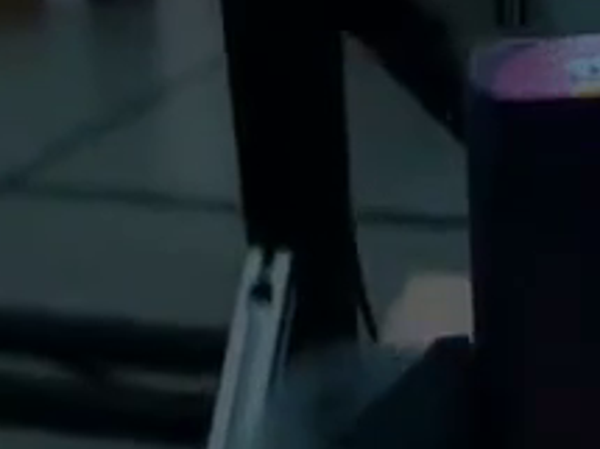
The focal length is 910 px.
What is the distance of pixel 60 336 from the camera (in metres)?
0.523

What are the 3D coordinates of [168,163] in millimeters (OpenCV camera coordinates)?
(-412, -201, 3153)

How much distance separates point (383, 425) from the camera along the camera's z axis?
83mm

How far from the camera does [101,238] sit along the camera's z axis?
264.2 centimetres

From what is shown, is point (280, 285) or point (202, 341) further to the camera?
point (202, 341)

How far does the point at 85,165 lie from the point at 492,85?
3173 mm

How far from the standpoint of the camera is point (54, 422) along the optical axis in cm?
47.6

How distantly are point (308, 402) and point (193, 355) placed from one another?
126mm

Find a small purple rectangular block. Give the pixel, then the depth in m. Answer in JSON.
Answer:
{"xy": [595, 316], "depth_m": 0.085}

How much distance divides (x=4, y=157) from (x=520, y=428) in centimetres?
335.8

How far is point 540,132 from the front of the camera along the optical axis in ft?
0.254

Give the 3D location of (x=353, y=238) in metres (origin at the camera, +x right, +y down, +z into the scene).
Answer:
(0.024, 0.006, 0.391)

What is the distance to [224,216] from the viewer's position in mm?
2726

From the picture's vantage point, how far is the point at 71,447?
1.557 feet

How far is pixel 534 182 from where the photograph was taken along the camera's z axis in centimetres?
8.0

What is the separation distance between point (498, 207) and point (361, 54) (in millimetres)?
280

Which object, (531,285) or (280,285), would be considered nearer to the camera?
(531,285)

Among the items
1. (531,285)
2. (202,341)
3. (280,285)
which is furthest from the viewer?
(202,341)
